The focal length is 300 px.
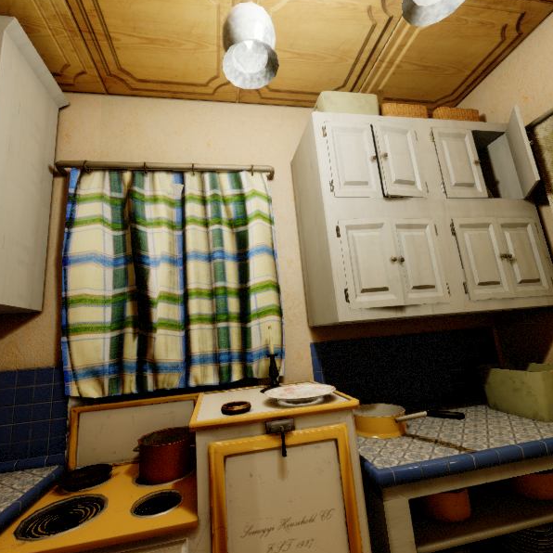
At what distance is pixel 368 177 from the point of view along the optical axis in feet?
5.13

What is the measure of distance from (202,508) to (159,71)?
86.1 inches

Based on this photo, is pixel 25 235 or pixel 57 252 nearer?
pixel 25 235

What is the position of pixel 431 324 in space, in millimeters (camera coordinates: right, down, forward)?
(1022, 312, 1982)

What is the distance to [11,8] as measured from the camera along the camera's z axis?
1354 mm

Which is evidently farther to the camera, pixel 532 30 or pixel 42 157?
pixel 532 30

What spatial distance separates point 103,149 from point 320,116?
1.33m

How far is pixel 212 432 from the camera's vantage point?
1.03 m

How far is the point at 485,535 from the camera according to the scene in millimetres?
1170

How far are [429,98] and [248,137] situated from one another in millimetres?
1380

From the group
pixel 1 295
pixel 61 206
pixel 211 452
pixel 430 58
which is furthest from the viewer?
pixel 430 58

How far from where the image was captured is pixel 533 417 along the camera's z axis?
150cm

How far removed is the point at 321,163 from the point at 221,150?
2.56 ft

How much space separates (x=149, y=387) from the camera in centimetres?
151

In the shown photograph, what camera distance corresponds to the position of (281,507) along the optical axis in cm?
102

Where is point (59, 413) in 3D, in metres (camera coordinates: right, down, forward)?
(-1.07, 0.67, 1.46)

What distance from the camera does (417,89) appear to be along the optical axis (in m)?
2.08

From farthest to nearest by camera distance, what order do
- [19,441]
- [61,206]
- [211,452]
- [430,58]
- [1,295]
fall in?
1. [430,58]
2. [61,206]
3. [19,441]
4. [1,295]
5. [211,452]

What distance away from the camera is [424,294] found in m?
1.47

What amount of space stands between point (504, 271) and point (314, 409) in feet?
4.17

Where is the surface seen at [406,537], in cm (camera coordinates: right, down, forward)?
(46, 93, 108)

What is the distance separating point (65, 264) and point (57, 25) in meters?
1.20

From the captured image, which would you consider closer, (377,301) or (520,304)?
(377,301)
